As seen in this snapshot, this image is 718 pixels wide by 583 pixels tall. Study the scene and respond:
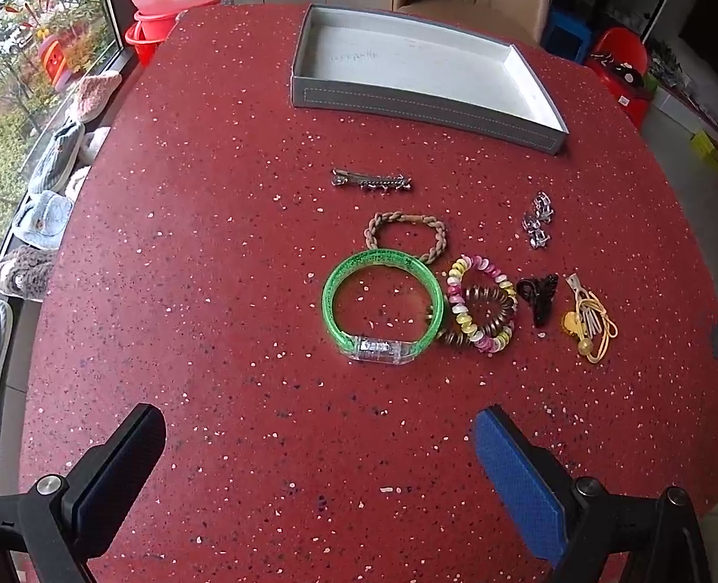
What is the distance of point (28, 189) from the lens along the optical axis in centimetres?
62.0

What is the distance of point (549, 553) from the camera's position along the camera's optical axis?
0.188ft

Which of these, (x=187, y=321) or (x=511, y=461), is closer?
(x=511, y=461)

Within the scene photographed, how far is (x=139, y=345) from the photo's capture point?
0.652 ft

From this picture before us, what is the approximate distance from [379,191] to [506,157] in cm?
15.4

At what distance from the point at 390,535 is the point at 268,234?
0.694ft

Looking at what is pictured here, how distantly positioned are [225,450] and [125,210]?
19.5cm

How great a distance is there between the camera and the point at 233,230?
0.808 ft

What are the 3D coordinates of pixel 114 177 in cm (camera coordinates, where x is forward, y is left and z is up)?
(25.0, 20.4, 10.0)

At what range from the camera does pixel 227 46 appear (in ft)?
1.18

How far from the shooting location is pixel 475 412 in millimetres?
218

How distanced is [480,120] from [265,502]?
1.196ft

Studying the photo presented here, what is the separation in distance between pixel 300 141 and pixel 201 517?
0.955 feet

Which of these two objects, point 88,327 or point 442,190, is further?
point 442,190

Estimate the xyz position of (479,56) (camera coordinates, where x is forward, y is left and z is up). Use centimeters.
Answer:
(43.1, -18.3, 33.7)

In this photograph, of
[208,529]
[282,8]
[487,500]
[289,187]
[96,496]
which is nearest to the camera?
[96,496]

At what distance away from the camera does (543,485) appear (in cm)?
6.8

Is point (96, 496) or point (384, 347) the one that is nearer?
point (96, 496)

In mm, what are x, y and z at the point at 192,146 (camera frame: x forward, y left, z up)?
(277, 141, 128)

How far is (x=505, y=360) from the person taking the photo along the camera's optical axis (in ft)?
0.78

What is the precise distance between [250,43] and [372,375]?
1.362 feet

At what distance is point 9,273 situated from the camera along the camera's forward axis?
46.0 centimetres

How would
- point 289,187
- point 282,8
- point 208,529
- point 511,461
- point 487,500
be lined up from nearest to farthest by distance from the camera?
point 511,461 < point 208,529 < point 487,500 < point 289,187 < point 282,8
